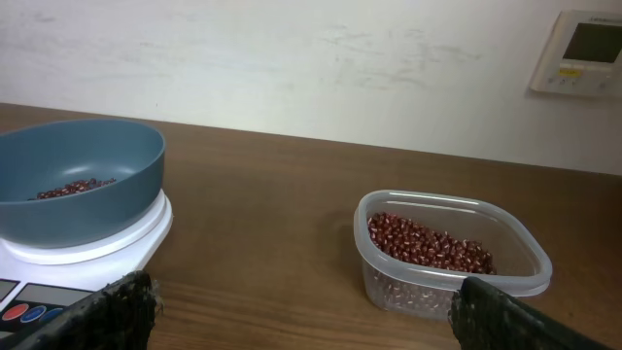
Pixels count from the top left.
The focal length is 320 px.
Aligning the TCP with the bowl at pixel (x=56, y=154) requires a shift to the left.
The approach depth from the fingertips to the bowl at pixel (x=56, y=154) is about 252 mm.
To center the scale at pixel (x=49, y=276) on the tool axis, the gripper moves 223 mm left and 119 mm down.
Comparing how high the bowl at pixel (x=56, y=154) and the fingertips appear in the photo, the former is higher.
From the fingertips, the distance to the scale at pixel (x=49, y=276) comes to 286 mm.
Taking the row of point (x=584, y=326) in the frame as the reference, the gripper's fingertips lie above it.
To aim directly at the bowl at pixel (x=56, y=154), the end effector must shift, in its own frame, down.
